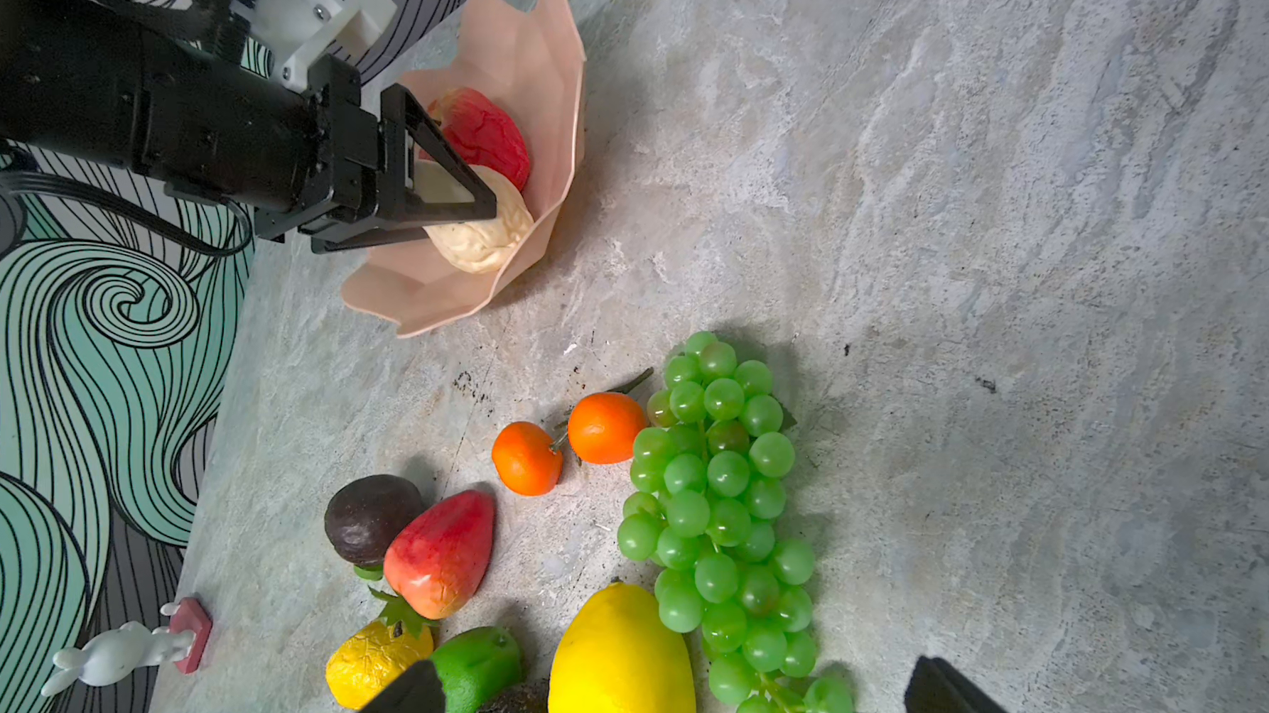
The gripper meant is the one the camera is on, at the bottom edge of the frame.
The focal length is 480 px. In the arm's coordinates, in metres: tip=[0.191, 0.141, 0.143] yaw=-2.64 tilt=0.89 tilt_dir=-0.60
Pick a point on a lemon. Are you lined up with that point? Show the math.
Lemon: at (623, 704)
Going straight down, the gripper lands at: (814, 624)
Error right in the image ≈ -0.069 m
Error up in the image ≈ -0.027 m
Image right, in the arm's axes = (cos(yaw), sin(yaw)) = (cos(-2.64), sin(-2.64)) = (-0.877, -0.481)
Image up, in the arm's axes = (-sin(yaw), cos(yaw)) = (0.481, -0.877)
Move = error right * image right + error up * image up = -0.069 * (-0.877, -0.481) + (-0.027) * (0.481, -0.877) = (0.048, 0.057) m
Goal = tip + move = (0.191, 0.141) + (0.048, 0.057) = (0.239, 0.198) m
Length of the move = sqrt(0.048^2 + 0.057^2) = 0.075 m
Lined up (within 0.02 m)? 0.075 >= 0.02, so no
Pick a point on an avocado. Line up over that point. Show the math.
Avocado: at (372, 509)
Going straight down, the gripper lands at: (814, 624)
Error right in the image ≈ -0.274 m
Error up in the image ≈ 0.056 m
Image right, in the arm's axes = (cos(yaw), sin(yaw)) = (cos(-2.64), sin(-2.64)) = (-0.877, -0.481)
Image up, in the arm's axes = (-sin(yaw), cos(yaw)) = (0.481, -0.877)
Move = error right * image right + error up * image up = -0.274 * (-0.877, -0.481) + 0.056 * (0.481, -0.877) = (0.267, 0.083) m
Goal = tip + move = (0.191, 0.141) + (0.267, 0.083) = (0.458, 0.224) m
Length of the move = sqrt(0.267^2 + 0.083^2) = 0.280 m
Lined up already (within 0.02 m)? 0.280 >= 0.02, so no
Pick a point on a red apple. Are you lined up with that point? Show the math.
Red apple: at (438, 550)
Going straight down, the gripper lands at: (814, 624)
Error right in the image ≈ -0.212 m
Error up in the image ≈ 0.031 m
Image right, in the arm's axes = (cos(yaw), sin(yaw)) = (cos(-2.64), sin(-2.64)) = (-0.877, -0.481)
Image up, in the arm's axes = (-sin(yaw), cos(yaw)) = (0.481, -0.877)
Move = error right * image right + error up * image up = -0.212 * (-0.877, -0.481) + 0.031 * (0.481, -0.877) = (0.201, 0.075) m
Goal = tip + move = (0.191, 0.141) + (0.201, 0.075) = (0.392, 0.216) m
Length of the move = sqrt(0.201^2 + 0.075^2) = 0.215 m
Lined up (within 0.02 m)? 0.215 >= 0.02, so no
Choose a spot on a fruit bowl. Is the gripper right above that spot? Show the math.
Fruit bowl: at (519, 59)
Going straight down, the gripper lands at: (814, 624)
Error right in the image ≈ -0.181 m
Error up in the image ≈ 0.368 m
Image right, in the arm's axes = (cos(yaw), sin(yaw)) = (cos(-2.64), sin(-2.64)) = (-0.877, -0.481)
Image up, in the arm's axes = (-sin(yaw), cos(yaw)) = (0.481, -0.877)
Move = error right * image right + error up * image up = -0.181 * (-0.877, -0.481) + 0.368 * (0.481, -0.877) = (0.336, -0.236) m
Goal = tip + move = (0.191, 0.141) + (0.336, -0.236) = (0.527, -0.095) m
Length of the move = sqrt(0.336^2 + (-0.236)^2) = 0.411 m
Lined up (within 0.02 m)? 0.411 >= 0.02, so no
